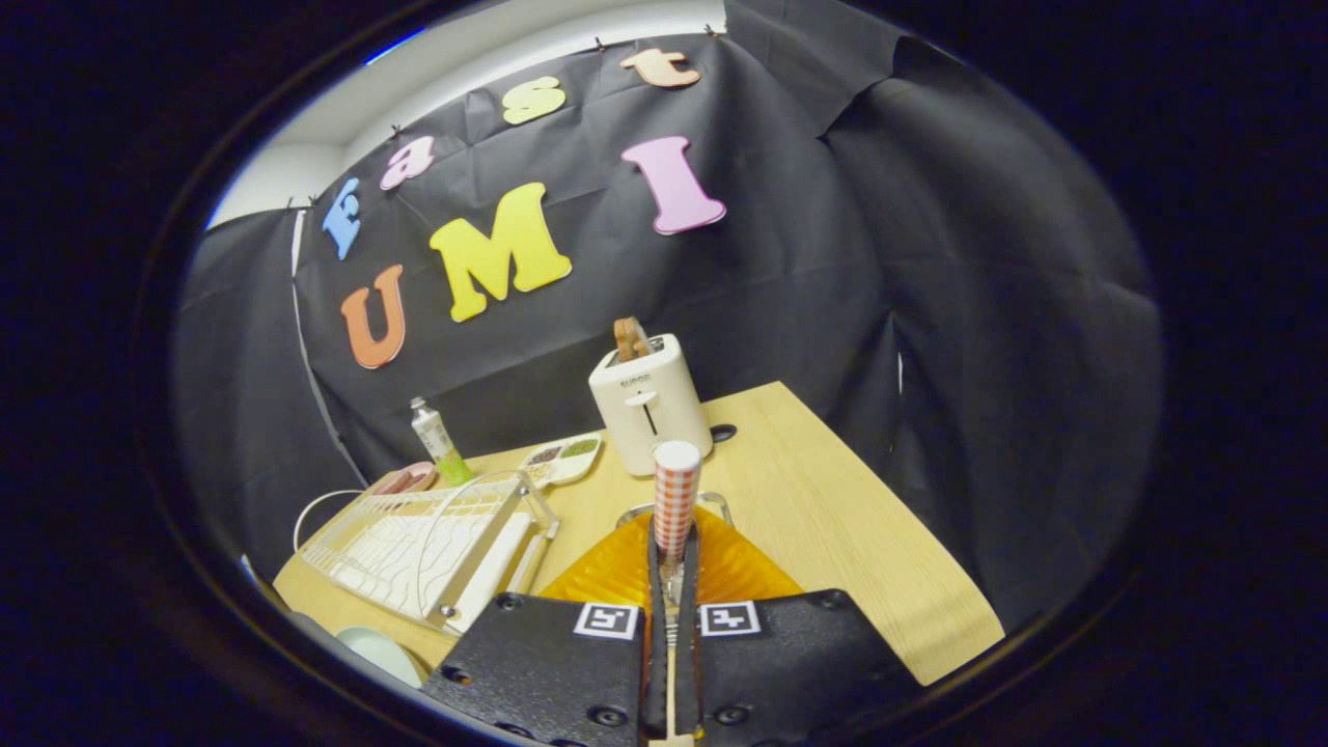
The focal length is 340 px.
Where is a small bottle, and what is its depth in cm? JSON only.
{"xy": [426, 421], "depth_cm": 48.9}
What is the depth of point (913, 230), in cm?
46.2
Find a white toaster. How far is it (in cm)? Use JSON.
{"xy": [643, 390], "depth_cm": 38.5}
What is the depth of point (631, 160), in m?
0.605
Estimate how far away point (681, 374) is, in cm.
39.5
